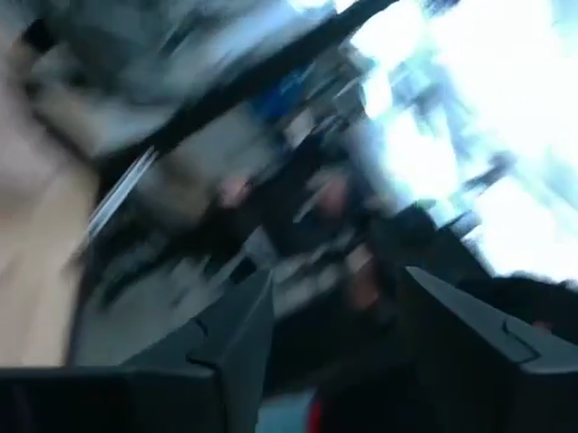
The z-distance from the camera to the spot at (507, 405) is 0.06 meters.
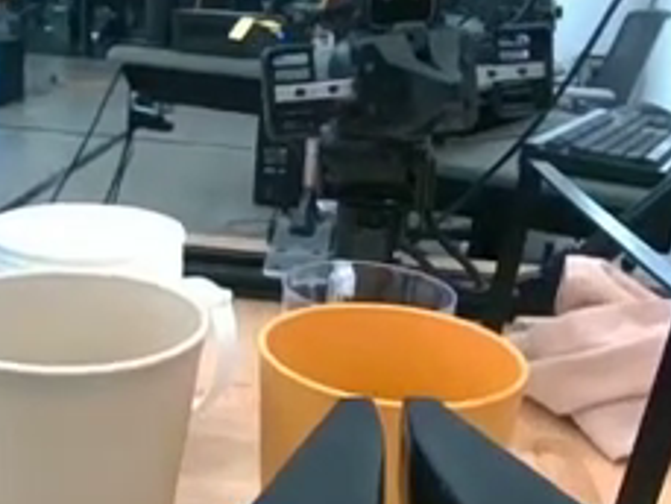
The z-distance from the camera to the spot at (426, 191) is 0.75 meters.
